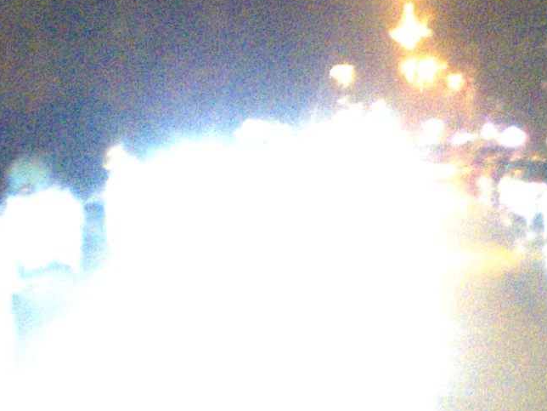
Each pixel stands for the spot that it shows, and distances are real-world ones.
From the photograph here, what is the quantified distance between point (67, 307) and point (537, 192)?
58.1ft

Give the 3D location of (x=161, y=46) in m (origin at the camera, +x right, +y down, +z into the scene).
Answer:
(-4.12, -5.69, 52.37)

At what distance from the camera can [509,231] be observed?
29.6 meters

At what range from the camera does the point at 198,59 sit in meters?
52.5

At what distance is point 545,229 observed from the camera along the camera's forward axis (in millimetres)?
29382

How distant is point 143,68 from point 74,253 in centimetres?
3395

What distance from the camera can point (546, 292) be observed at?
15404mm

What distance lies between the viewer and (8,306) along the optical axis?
7.18 m

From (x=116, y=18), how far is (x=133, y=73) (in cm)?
1260

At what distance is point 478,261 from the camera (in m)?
19.8

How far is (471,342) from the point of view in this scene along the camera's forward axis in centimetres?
1125

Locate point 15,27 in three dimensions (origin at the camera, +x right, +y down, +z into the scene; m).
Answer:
(-11.50, -7.64, 63.92)

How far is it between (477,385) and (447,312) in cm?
392

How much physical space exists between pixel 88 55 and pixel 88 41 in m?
0.58

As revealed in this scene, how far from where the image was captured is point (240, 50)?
76840 millimetres

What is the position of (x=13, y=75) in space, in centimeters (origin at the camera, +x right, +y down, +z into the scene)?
(-1159, -560, 6401)

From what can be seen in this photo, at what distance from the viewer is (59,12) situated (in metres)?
41.1
